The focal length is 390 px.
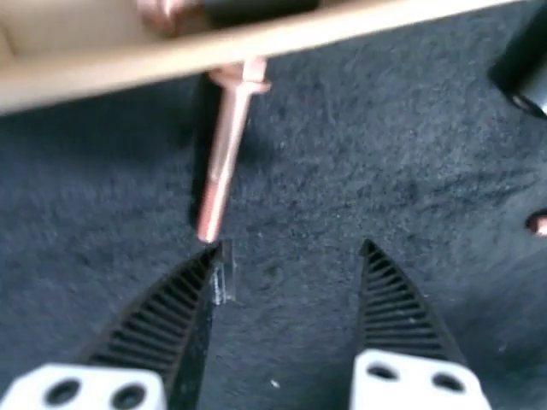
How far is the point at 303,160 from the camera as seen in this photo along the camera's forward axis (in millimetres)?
149

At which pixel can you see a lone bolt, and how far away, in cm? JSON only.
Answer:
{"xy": [223, 153], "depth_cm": 13.8}

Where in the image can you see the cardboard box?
(102, 68)

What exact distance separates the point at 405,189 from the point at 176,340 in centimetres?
10.9

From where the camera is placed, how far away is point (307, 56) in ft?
0.436

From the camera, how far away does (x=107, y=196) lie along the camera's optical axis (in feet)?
0.492

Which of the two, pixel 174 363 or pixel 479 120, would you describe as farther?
pixel 479 120

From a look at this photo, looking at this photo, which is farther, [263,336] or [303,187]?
[263,336]

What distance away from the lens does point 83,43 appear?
124 mm

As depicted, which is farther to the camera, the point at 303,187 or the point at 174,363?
the point at 303,187

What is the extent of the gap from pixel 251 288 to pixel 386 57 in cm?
10.9

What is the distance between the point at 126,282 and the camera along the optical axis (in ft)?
0.552

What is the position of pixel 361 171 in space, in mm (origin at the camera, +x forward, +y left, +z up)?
(153, -38, 11)

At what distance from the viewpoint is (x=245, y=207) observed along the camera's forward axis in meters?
0.157

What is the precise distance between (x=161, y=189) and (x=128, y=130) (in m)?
0.025

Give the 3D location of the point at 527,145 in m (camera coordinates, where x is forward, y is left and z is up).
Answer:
(0.150, -0.102, 0.021)

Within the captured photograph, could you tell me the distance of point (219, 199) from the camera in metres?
0.147

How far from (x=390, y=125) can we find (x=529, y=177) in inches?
2.51

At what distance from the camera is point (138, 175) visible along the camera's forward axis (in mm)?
147
